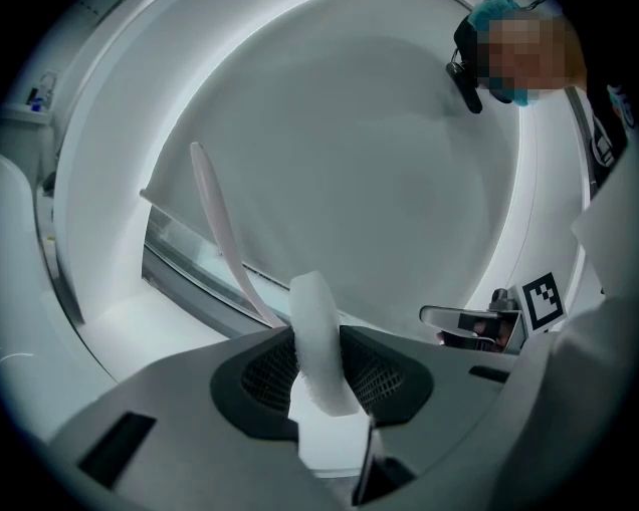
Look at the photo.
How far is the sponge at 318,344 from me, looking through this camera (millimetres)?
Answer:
86mm
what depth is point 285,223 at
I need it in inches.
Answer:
9.2in
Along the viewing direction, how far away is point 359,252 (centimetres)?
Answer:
24.7cm
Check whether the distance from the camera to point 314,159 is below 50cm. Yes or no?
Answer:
Yes
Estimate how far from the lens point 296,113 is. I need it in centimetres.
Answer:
19.5cm
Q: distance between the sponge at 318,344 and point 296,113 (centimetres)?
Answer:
31.2cm
